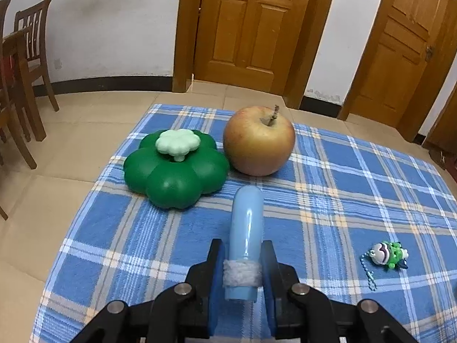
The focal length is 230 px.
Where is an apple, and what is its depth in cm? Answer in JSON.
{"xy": [258, 137], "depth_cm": 18.9}
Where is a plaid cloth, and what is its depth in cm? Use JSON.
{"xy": [343, 195], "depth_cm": 23.0}
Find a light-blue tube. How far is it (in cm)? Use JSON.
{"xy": [246, 234], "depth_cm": 11.3}
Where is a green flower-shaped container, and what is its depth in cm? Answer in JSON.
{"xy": [171, 183], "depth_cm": 16.9}
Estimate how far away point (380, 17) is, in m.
1.049
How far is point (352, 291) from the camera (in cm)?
15.3
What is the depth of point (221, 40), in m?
1.498
